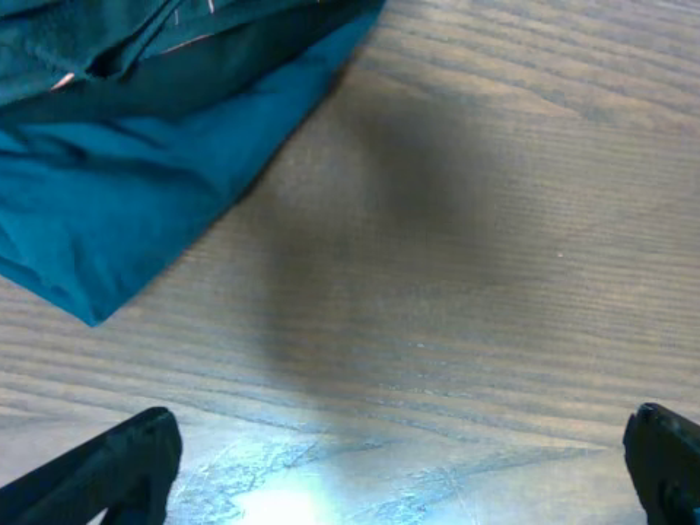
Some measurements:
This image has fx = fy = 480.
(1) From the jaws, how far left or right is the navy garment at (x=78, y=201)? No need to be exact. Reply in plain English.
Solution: For the fingers to line up with the navy garment at (x=78, y=201), the hand should shift 121 mm left.
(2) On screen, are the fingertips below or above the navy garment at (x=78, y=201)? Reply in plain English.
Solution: The fingertips appear below the navy garment at (x=78, y=201) in the picture.
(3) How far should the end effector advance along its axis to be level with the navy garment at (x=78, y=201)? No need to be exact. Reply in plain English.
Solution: For the fingertips to be even with the navy garment at (x=78, y=201), the arm must advance 96 mm.
